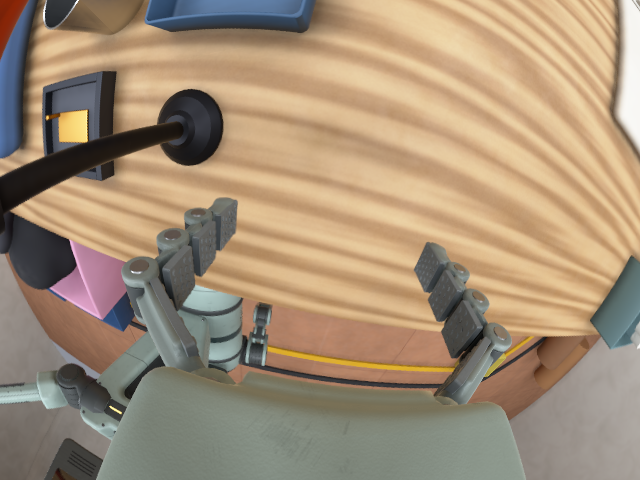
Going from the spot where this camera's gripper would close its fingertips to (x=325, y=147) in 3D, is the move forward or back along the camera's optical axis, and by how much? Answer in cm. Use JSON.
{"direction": "forward", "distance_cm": 15.1}

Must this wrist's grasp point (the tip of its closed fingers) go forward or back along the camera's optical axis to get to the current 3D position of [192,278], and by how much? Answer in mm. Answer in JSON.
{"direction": "back", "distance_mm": 50}

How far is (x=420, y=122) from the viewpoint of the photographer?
27.5cm

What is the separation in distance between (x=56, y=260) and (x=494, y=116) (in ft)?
5.813

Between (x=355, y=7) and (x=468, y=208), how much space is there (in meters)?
0.313

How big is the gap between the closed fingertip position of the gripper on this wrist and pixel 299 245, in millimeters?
225

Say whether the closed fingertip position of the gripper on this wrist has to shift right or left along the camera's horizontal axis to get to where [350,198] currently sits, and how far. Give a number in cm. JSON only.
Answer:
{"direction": "right", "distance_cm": 3.4}

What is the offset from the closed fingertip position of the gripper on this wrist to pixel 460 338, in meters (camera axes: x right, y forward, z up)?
(0.055, -0.057, -0.045)

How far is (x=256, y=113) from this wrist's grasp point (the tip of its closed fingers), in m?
0.223

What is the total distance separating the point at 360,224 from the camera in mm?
349

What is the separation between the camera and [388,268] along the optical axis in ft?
1.253

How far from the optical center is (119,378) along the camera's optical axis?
387 mm

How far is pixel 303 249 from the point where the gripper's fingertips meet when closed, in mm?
227

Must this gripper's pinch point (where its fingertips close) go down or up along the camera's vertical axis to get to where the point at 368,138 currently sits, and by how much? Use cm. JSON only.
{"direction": "up", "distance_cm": 12.4}

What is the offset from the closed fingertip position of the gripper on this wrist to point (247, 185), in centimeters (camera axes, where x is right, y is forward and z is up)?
(-10.6, 18.0, 7.2)

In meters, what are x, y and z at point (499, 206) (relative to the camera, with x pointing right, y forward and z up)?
(0.276, 0.318, 0.052)

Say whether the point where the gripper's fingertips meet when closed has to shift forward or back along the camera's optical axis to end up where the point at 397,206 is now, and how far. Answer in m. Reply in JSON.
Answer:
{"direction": "forward", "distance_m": 0.183}

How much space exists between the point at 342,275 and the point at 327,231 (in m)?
0.081

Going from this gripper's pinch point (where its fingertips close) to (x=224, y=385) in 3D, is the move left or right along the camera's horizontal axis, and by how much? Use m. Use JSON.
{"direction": "left", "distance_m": 0.025}

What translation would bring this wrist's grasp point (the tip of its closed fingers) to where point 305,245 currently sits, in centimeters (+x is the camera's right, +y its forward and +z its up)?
(-2.8, 22.1, -1.0)
